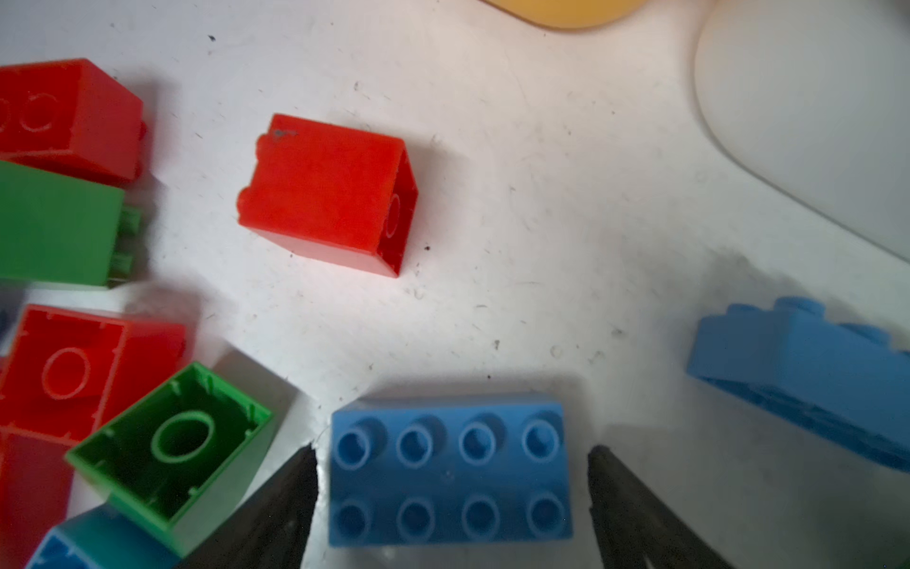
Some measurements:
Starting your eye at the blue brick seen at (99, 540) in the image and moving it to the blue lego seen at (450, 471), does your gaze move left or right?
Right.

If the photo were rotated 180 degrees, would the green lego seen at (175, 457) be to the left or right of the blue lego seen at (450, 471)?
Right.

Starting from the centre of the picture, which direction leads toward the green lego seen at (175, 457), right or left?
Left.

